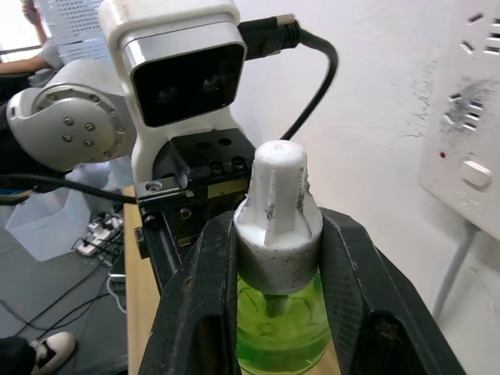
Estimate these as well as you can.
the white ribbed cap length: 44 mm.
width of the white ribbed cap: 25 mm.
true distance the white ribbed cap @ (278, 220) to the small translucent green liquid bottle @ (283, 331): 43 mm.
